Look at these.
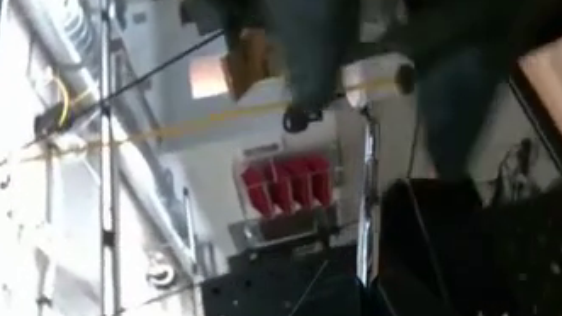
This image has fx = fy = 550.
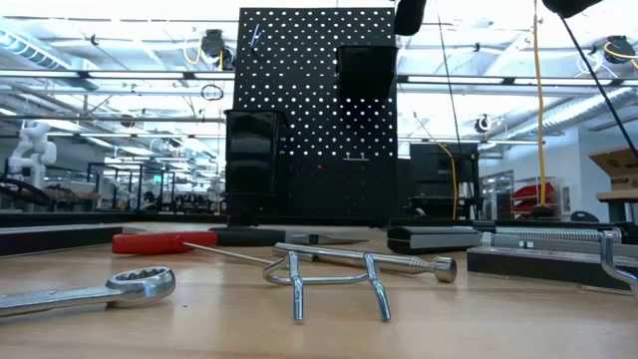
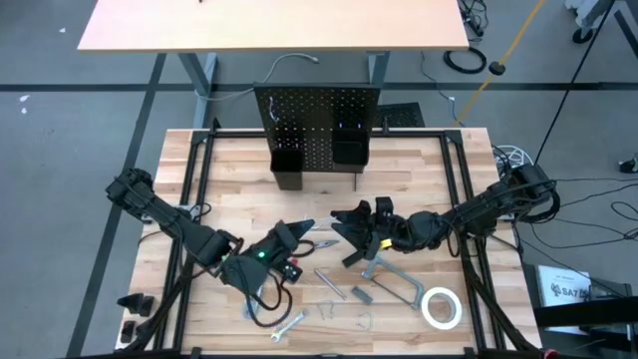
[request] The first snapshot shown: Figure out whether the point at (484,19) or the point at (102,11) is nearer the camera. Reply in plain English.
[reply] The point at (484,19) sits closer.
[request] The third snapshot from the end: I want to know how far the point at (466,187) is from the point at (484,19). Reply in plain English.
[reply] approx 6.8 inches
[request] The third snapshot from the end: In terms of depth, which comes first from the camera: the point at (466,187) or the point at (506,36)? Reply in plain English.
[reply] It's the point at (506,36).
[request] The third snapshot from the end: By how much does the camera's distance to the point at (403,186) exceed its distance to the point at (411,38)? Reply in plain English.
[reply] Around 5.5 inches deeper.
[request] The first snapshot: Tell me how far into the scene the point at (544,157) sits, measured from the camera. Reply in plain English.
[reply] Estimated at 26.6 inches.
